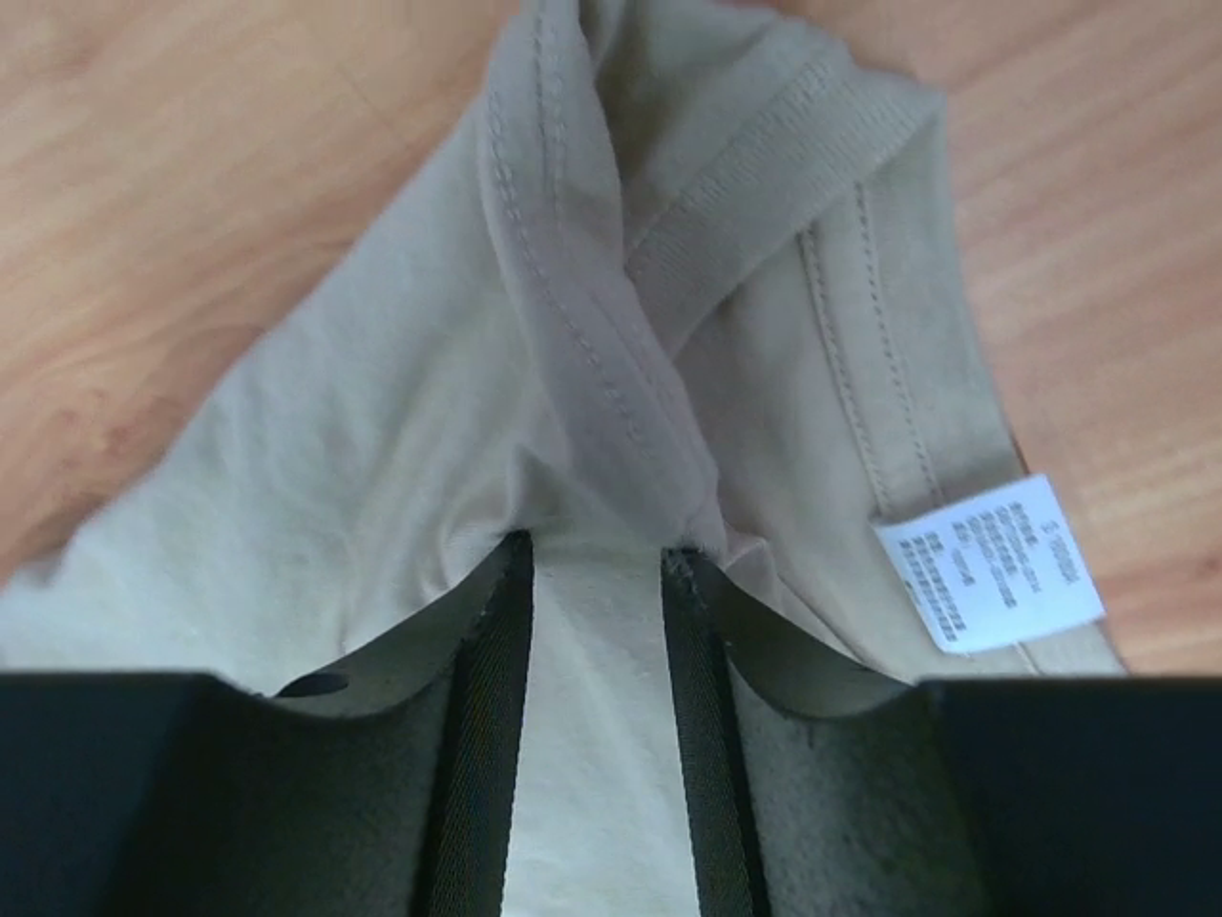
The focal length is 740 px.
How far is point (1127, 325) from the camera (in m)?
0.12
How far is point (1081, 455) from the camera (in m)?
0.13
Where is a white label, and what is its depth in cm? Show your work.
Pixel: (990, 564)
Edges: (912, 599), (1075, 544)
Span in the image = √((1075 - 912)² + (599 - 544)²) = 172 px
Actual span ≈ 2.9 cm
Depth = focal length · actual span / span in the image = 740 · 2.9 / 172 = 12.5 cm
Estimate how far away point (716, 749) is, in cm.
7.6
